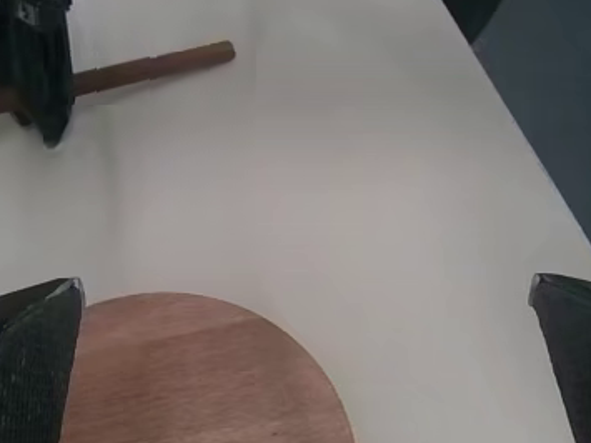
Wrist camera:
whether pixel (348, 420) is farther from the viewer than pixel (395, 0)
Answer: no
between pixel (135, 200) and pixel (120, 338) which is further from camera
Answer: pixel (135, 200)
Give the depth of pixel (99, 177) relative to the camera. (Unit: inches) Roughly is fine.
Answer: 13 inches
the camera and pixel (24, 194) less than 22 inches apart?
Answer: yes
Find the depth of pixel (458, 137). (Unit: inches) Roughly is fine.
Answer: 14 inches
Please estimate how far pixel (458, 137) lies from pixel (120, 338). (Unit: inches) Roughly is fine.
Answer: 8 inches
